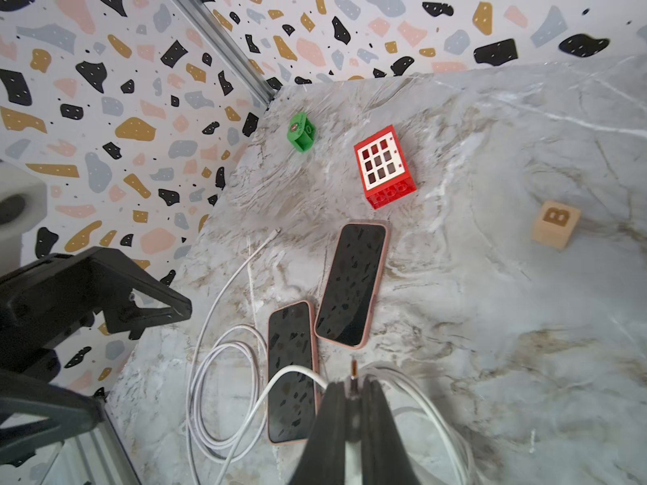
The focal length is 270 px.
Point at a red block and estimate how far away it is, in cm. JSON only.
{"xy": [386, 176], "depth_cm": 35.7}
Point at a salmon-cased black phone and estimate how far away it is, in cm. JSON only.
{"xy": [292, 337], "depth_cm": 35.6}
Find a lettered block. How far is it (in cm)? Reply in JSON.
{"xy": [559, 216], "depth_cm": 25.1}
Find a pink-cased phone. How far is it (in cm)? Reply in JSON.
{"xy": [367, 325], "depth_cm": 31.9}
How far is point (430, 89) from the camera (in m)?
0.426
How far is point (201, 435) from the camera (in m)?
0.372
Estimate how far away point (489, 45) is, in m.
0.385
